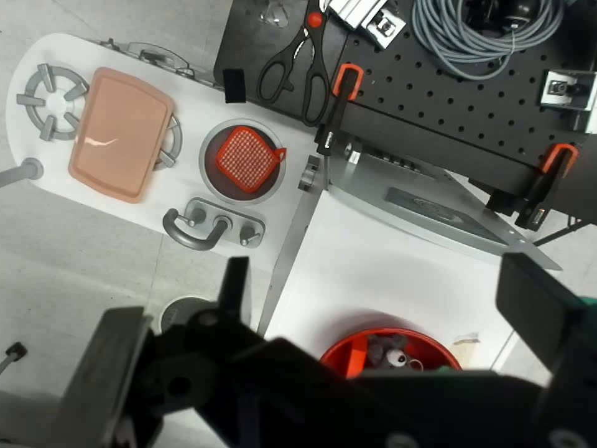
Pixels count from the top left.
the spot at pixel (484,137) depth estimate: 550 mm
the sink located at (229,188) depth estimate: 884 mm
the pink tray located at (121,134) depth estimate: 837 mm
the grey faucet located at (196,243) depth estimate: 759 mm
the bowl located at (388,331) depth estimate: 452 mm
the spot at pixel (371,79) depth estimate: 540 mm
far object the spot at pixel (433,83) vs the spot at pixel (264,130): The spot at pixel (264,130)
